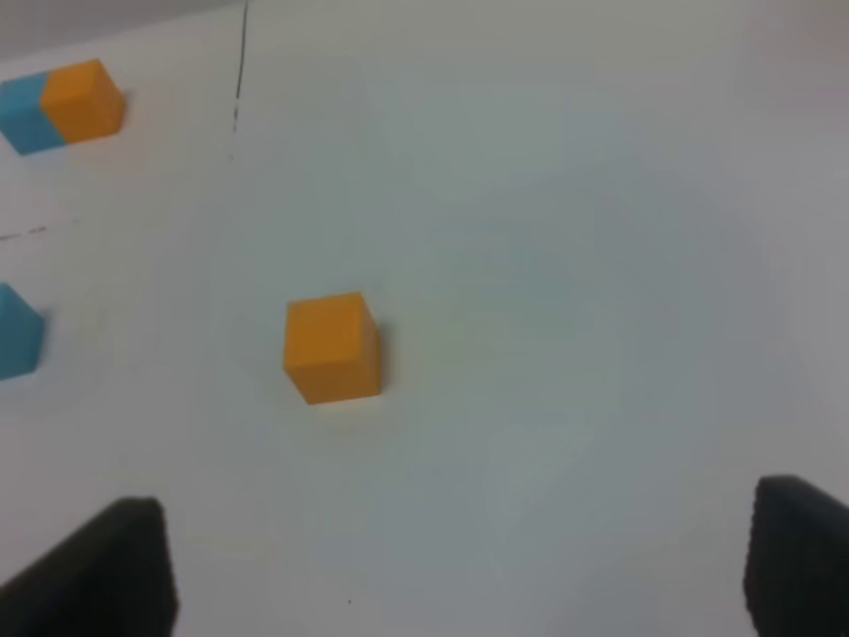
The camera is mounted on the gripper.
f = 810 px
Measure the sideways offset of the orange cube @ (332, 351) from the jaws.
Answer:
3.7cm left
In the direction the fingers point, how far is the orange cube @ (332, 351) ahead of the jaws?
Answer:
21.6cm
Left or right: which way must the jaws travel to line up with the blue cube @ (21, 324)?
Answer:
left
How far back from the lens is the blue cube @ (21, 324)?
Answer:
40.9cm
